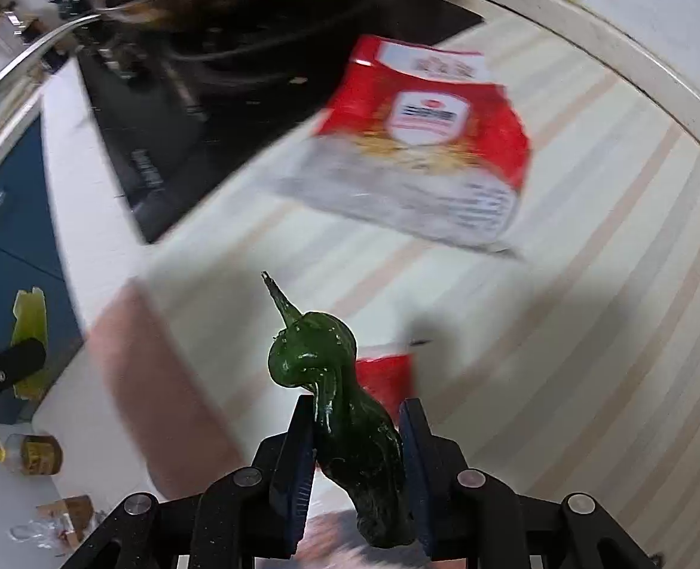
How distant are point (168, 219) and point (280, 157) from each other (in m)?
0.103

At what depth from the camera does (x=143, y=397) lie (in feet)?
0.742

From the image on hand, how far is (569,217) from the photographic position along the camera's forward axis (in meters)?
0.224

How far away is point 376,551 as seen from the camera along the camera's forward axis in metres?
0.174

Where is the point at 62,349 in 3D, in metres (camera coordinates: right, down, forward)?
(-1.106, 0.223, 1.077)

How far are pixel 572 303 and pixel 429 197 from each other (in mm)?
119

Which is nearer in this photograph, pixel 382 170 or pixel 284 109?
pixel 382 170

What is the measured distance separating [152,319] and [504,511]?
0.847 ft

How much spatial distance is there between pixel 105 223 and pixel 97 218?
0.018m

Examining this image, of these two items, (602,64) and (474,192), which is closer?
(474,192)

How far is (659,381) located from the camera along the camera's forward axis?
0.175 m

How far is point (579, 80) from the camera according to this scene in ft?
0.880

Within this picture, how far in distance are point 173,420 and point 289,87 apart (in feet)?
0.951

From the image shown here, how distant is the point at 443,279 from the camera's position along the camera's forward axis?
0.222 metres

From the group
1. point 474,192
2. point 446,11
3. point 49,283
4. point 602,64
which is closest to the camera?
point 474,192

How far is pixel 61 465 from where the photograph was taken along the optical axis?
1.026 metres

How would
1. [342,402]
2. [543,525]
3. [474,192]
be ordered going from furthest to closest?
[474,192]
[342,402]
[543,525]

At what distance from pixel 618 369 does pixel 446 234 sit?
0.478 feet

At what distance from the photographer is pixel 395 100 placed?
0.872 feet

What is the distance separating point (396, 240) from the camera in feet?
0.772

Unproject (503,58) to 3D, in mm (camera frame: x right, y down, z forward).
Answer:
(146, -223, 287)

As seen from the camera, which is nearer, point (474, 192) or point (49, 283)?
point (474, 192)

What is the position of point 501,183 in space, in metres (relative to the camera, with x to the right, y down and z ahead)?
(0.106, -0.073, 0.238)
